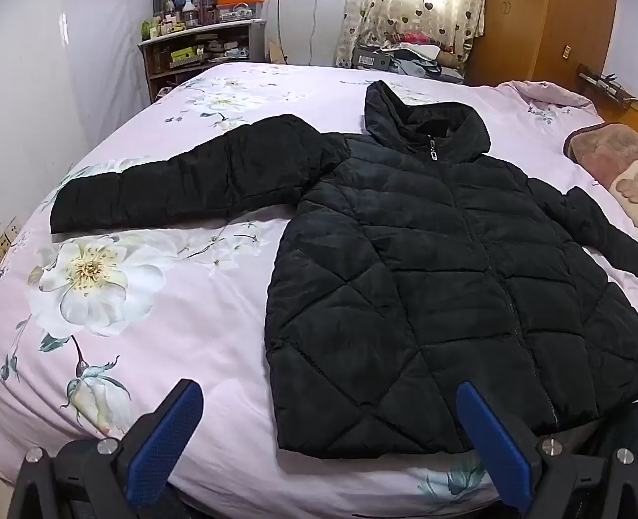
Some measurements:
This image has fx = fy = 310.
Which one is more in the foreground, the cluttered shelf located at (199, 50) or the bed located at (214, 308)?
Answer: The bed.
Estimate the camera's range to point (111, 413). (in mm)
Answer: 196 millimetres.
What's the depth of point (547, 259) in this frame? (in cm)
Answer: 30.5 centimetres.
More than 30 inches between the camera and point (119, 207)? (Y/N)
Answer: N.
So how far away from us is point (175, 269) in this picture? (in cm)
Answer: 30.7 centimetres.
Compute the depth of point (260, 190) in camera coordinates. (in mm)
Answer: 362 millimetres.
